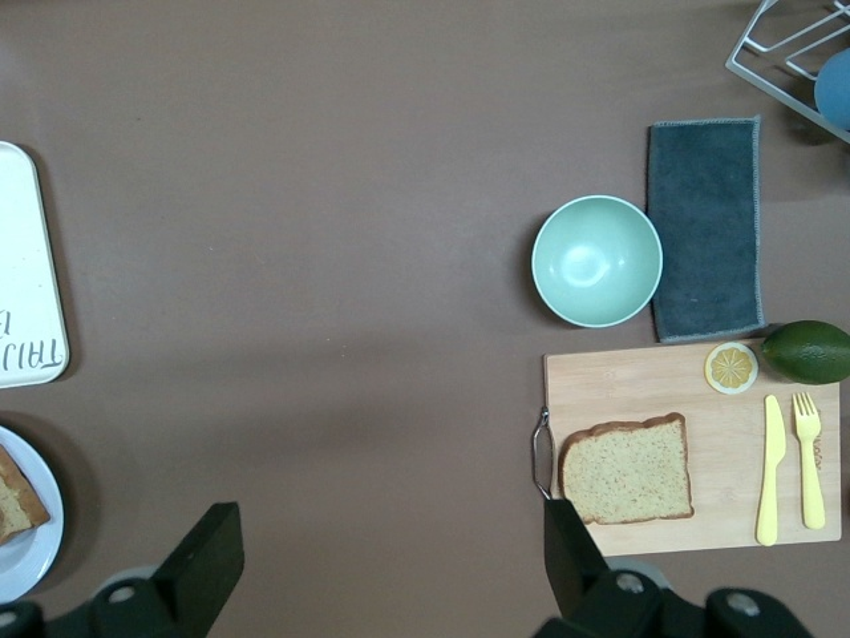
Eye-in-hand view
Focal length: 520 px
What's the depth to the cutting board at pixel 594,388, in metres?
~0.570 metres.
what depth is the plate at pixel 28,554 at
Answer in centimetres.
~55.7 centimetres.
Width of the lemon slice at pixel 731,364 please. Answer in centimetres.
~6.0 centimetres.
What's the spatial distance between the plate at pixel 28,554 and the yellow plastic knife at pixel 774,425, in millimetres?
~837 millimetres.
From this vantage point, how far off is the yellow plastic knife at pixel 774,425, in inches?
~22.5 inches.
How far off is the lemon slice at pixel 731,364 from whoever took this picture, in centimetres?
~56.6 centimetres.
